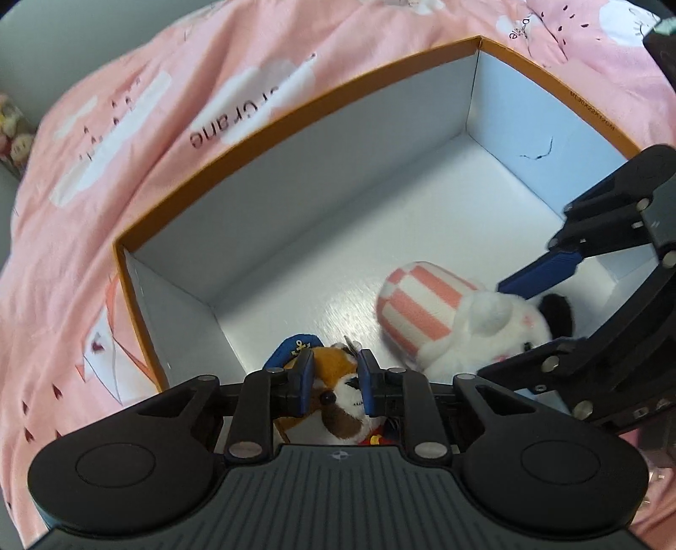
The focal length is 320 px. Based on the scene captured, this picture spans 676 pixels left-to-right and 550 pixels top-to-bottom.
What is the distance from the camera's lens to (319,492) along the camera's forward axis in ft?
0.15

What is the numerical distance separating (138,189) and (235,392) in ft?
0.86

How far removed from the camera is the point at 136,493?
0.04 m

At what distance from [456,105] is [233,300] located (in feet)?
0.81

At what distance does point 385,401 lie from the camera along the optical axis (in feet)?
0.34

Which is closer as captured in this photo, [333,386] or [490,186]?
[333,386]

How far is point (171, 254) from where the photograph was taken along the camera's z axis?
0.560 ft

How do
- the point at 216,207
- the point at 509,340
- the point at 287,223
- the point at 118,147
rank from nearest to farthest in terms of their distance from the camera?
1. the point at 509,340
2. the point at 216,207
3. the point at 287,223
4. the point at 118,147

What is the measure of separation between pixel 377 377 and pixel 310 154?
0.456 feet

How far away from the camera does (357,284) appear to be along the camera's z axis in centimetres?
22.9

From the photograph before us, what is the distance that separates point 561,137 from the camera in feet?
0.58

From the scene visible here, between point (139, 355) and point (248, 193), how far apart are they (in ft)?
0.50

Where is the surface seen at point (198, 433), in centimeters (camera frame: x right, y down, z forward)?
(-3.6, 3.8, 6.8)

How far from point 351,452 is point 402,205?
0.22 meters

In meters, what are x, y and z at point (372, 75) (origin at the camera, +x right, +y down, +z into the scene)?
(0.020, -0.124, 0.160)

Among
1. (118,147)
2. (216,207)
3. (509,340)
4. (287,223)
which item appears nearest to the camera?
(509,340)

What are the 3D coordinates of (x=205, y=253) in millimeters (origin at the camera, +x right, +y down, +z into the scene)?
(-86, -19, 191)

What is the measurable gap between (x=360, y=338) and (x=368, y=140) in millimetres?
139

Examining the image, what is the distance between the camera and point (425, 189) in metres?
0.25

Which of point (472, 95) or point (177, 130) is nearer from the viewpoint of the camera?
point (472, 95)

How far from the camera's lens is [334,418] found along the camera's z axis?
14.0cm

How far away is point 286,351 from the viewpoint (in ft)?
0.54

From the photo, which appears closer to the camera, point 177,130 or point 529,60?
point 529,60
